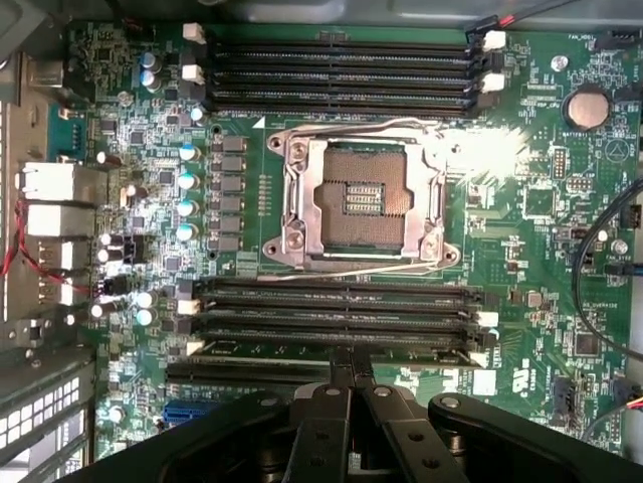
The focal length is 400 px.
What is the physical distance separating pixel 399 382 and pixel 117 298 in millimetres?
158

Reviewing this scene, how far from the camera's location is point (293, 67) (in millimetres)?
204

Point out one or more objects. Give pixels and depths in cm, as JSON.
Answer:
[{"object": "bare socket", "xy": [364, 196], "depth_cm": 20.6}, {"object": "white latch", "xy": [196, 347], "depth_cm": 19.2}, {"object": "ram", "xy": [261, 355], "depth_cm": 20.1}]

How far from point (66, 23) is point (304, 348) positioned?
21.4 centimetres

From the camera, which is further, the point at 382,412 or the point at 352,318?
the point at 352,318

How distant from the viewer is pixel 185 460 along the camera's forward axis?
79mm

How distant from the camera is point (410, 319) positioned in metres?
0.206

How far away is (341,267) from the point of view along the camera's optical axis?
8.14 inches

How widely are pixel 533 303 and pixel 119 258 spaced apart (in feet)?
0.721

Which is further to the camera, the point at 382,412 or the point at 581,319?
the point at 581,319

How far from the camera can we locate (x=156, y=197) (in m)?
0.211

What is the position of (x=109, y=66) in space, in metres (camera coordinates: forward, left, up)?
(0.211, 0.114, 0.096)

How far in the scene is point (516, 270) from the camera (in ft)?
0.673

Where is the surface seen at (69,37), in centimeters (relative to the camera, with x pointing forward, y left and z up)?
(21.1, 13.5, 11.2)

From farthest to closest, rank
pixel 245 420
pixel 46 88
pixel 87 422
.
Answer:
1. pixel 87 422
2. pixel 46 88
3. pixel 245 420

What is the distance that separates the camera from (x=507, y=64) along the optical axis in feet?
0.669

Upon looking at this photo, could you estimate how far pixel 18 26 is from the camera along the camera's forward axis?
0.156 m

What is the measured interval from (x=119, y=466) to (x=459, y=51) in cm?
21.8
